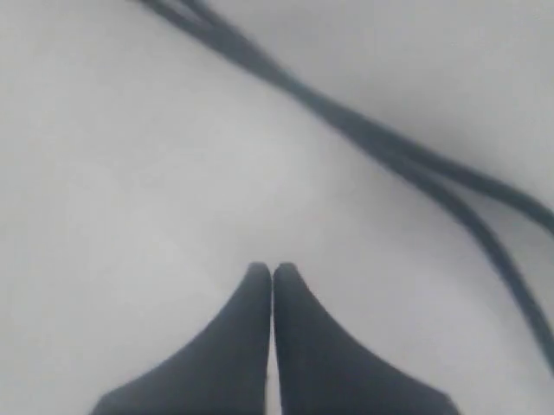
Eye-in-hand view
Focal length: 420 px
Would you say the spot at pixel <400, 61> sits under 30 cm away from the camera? yes
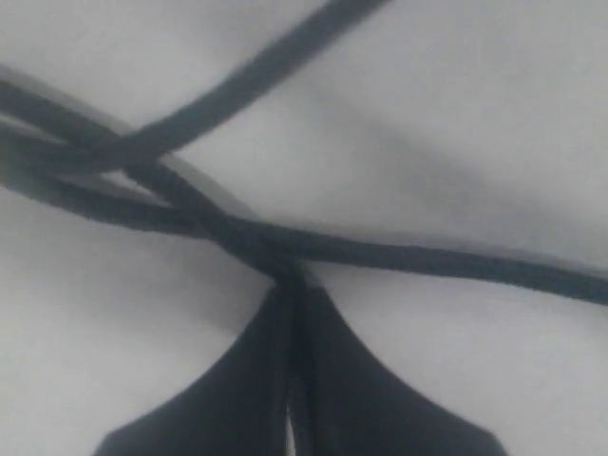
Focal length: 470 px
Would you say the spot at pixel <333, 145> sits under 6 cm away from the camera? no
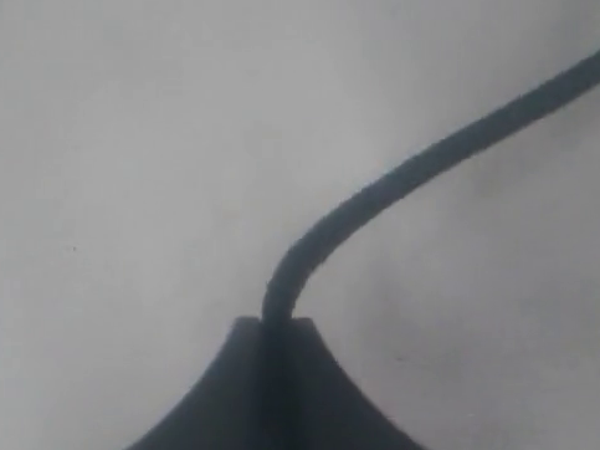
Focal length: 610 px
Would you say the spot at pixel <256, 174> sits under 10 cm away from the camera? no
